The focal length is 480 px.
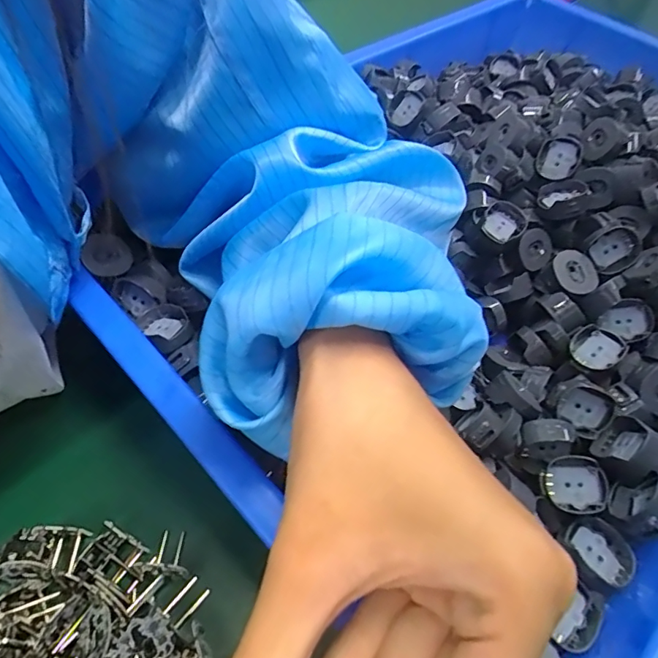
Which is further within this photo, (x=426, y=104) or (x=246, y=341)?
(x=426, y=104)

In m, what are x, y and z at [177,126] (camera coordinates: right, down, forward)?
(-0.066, -0.088, 0.208)

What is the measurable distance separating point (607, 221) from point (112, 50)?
0.27 m

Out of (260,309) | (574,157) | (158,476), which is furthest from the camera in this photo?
(574,157)

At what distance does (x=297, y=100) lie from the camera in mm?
211

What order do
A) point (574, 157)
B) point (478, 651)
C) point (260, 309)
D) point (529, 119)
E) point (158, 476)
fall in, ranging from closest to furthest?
1. point (478, 651)
2. point (260, 309)
3. point (158, 476)
4. point (574, 157)
5. point (529, 119)

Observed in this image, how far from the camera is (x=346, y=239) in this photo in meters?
0.14

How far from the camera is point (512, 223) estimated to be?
287 millimetres

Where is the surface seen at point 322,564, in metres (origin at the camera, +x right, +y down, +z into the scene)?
(-0.001, 0.056, 0.112)

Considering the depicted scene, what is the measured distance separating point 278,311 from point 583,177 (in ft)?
0.83

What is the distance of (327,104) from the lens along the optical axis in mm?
219

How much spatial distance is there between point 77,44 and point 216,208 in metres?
0.08

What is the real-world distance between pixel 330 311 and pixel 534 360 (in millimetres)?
181

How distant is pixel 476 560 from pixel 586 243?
229 millimetres

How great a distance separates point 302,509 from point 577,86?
0.44 m

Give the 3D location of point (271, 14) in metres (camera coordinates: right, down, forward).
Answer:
(-0.022, -0.123, 0.187)

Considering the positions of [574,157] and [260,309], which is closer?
[260,309]

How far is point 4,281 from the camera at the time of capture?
167 mm

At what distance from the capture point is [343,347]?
0.472ft

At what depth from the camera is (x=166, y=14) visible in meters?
0.18

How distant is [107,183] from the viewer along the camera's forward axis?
0.24 m

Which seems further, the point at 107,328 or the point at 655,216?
the point at 655,216

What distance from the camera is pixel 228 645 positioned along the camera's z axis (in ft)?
0.74
